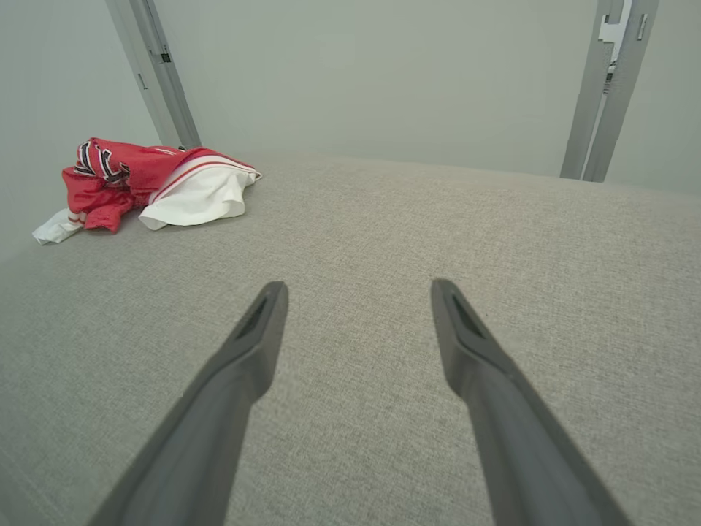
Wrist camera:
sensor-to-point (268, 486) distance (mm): 180
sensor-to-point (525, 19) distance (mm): 567
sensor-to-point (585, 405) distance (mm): 182
